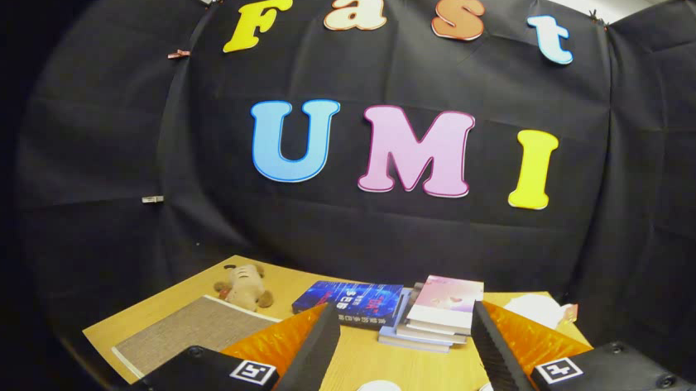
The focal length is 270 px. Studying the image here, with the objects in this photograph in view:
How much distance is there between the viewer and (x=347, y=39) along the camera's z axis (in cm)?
87.6

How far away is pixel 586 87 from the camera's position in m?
0.675

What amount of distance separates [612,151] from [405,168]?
2.759 feet

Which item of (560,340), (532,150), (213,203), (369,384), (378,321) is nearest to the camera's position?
(560,340)

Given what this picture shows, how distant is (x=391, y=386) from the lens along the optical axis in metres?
0.364

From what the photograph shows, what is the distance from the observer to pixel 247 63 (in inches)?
38.64

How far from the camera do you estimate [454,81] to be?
31.74 inches

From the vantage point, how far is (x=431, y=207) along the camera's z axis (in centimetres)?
85.9

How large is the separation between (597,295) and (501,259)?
19.41 inches

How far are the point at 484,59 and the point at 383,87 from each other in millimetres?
395

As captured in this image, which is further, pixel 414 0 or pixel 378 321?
pixel 414 0

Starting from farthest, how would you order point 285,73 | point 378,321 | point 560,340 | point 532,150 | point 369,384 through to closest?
point 285,73 > point 532,150 > point 378,321 > point 369,384 > point 560,340

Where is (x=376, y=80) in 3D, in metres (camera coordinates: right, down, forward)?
(0.082, -0.457, 0.864)

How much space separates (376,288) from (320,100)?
0.727 meters

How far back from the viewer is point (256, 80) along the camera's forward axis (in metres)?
0.974

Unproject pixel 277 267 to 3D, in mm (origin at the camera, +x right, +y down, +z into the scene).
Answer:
(-265, 292, 935)

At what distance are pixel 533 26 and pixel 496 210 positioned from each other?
0.907 m

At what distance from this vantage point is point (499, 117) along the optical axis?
782 mm

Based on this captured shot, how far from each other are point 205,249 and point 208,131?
1.959 ft

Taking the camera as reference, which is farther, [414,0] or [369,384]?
[414,0]

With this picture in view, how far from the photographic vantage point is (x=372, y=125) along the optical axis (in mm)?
878

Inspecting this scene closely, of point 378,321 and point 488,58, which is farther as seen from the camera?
point 488,58

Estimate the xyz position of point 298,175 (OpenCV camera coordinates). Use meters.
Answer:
(-0.179, -0.080, 0.958)
